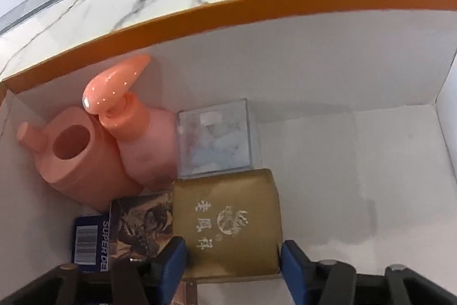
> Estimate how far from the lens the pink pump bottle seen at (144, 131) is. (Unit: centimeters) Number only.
17.6
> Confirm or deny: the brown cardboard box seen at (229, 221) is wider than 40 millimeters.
Yes
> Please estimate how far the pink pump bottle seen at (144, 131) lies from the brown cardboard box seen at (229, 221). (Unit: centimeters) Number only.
7.0
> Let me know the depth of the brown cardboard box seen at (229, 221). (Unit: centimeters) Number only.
16.5
